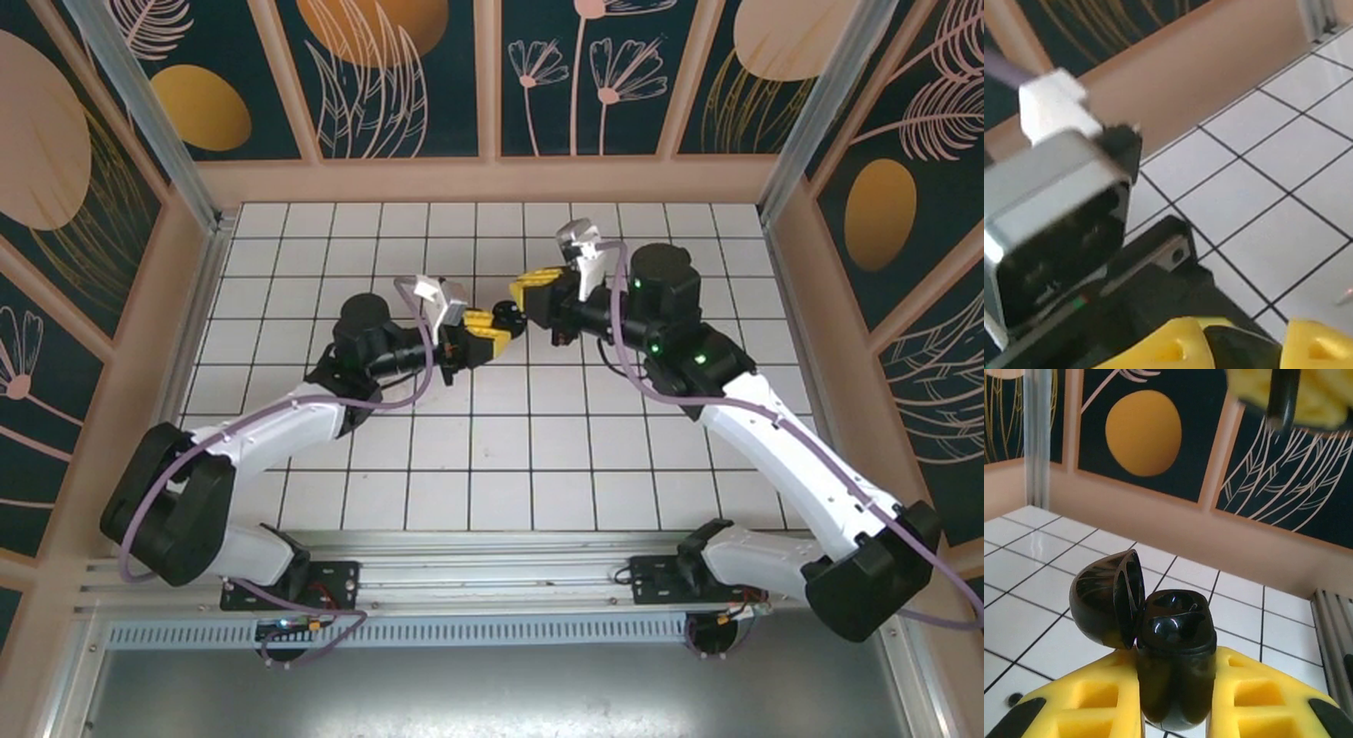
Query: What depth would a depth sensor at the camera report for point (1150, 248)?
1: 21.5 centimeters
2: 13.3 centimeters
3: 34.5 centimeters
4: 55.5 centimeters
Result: 1
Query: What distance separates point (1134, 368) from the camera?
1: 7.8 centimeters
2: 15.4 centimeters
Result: 1
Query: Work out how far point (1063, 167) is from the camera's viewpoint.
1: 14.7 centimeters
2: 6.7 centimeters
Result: 1
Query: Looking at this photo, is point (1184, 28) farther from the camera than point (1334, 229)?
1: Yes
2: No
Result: 1
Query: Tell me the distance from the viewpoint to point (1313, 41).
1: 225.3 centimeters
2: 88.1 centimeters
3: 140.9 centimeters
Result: 2
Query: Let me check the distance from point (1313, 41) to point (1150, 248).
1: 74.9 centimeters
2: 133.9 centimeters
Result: 1
